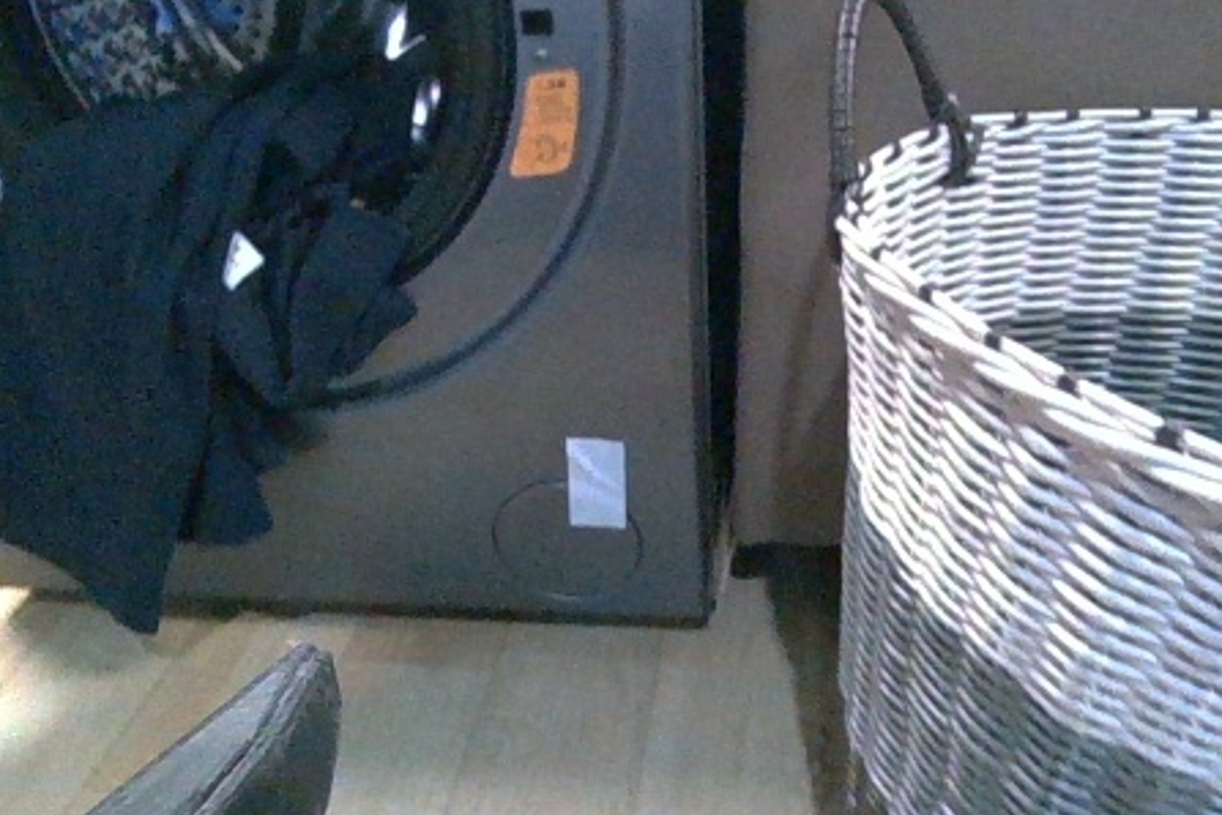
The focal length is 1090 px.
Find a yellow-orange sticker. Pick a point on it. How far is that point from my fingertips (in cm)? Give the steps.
Where the fingertips would meet: pixel (756, 662), depth ≈ 10.0 cm
Yellow-orange sticker: pixel (545, 151), depth ≈ 62.2 cm
Forward = object depth − fingertip depth = 62.2 − 10.0 = 52.2 cm
Right of the fingertips ≈ -7.9 cm
Down from the fingertips ≈ -17.5 cm
Distance = √(forward² + right² + down²) = √(52.2² + (-7.9)² + (-17.5)²) = 55.6 cm
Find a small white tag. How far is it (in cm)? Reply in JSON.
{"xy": [594, 460], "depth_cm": 71.1}
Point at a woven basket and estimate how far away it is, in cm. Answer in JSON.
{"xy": [1201, 370], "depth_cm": 63.2}
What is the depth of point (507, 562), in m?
0.759
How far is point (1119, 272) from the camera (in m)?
0.607
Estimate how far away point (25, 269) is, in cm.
64.9
